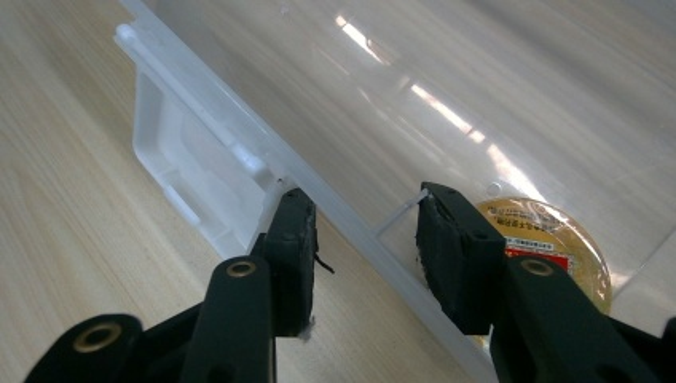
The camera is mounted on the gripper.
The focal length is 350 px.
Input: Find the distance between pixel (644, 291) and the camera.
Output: 16.1 cm.
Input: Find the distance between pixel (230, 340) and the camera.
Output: 5.1 cm.
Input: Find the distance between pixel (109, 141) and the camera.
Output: 20.0 cm.
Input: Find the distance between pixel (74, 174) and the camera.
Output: 19.7 cm.
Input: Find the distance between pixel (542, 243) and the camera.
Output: 13.2 cm.
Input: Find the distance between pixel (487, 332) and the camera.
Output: 7.8 cm.
